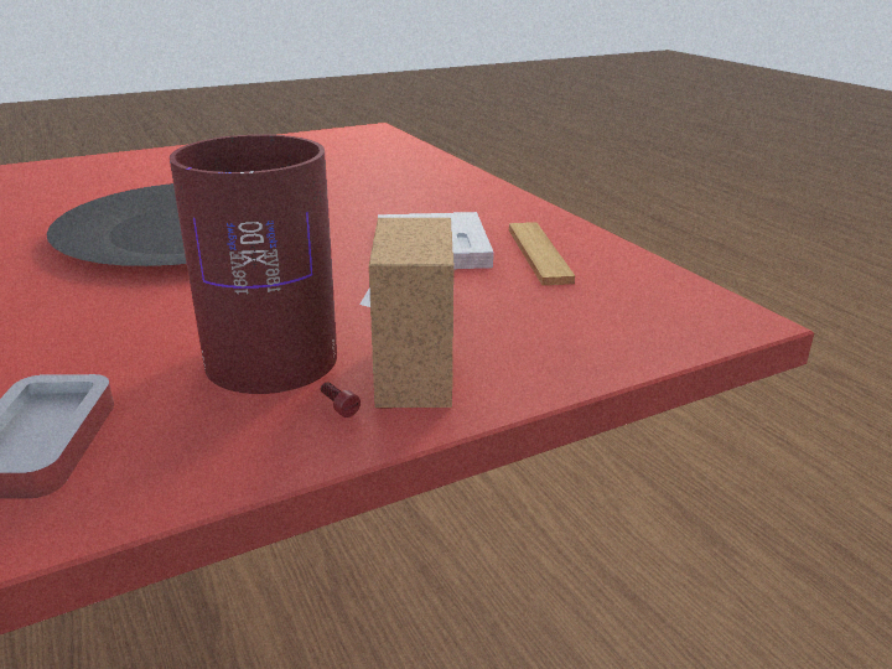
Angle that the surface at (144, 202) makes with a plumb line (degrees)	76
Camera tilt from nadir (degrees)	62
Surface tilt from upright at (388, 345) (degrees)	0
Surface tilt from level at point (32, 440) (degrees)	0
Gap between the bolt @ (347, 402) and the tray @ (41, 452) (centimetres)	12.7
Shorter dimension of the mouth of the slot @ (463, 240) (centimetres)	1.0
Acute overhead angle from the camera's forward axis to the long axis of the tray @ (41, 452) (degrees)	2
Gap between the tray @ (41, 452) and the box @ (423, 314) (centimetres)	16.0
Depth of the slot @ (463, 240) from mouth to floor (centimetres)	0.4
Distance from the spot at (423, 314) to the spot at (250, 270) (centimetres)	10.4
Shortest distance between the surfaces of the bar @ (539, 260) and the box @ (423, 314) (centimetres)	13.0
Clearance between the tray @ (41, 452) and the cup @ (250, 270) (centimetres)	5.9
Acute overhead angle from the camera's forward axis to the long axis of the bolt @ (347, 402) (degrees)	40
